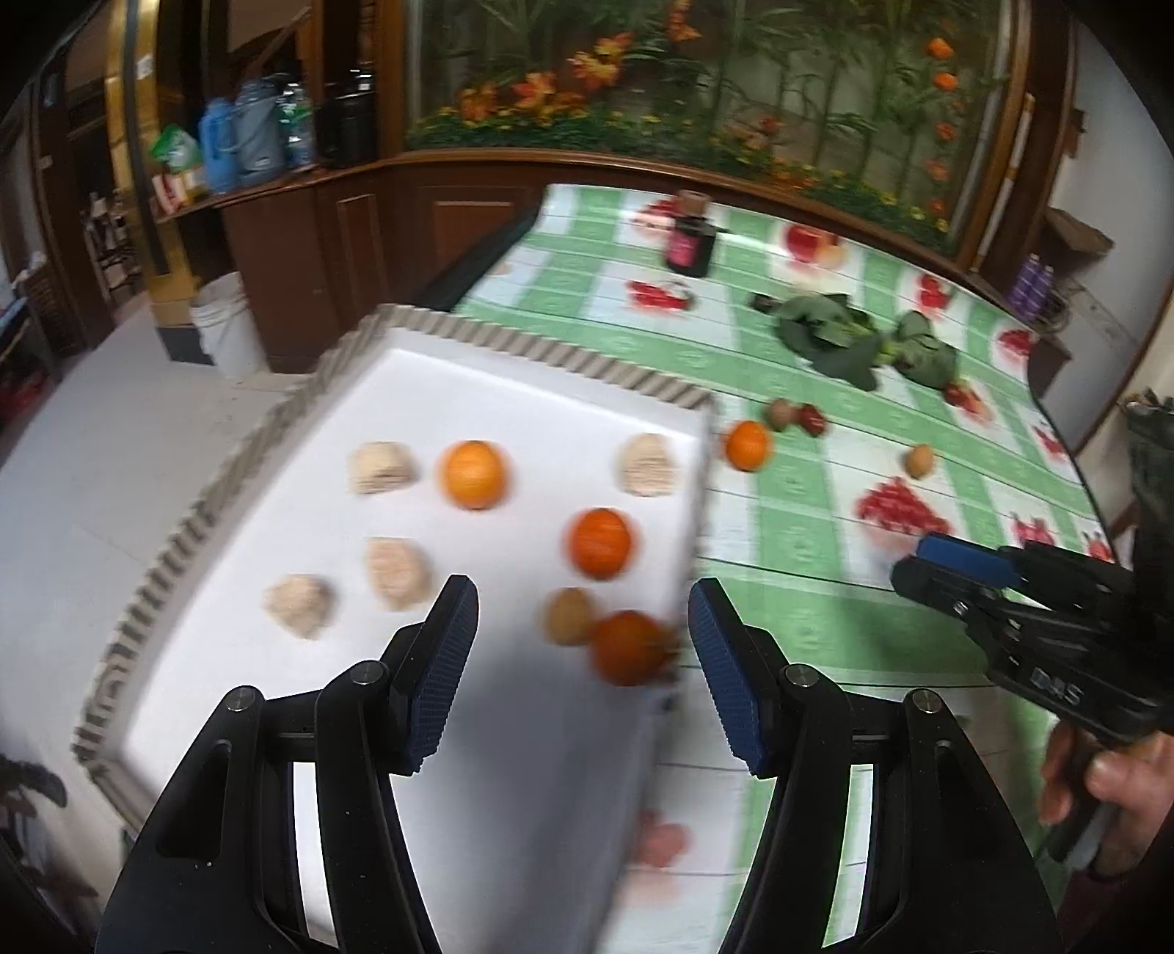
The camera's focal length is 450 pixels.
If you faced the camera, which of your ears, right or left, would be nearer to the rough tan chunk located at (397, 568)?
right

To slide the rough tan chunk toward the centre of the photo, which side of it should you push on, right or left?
left

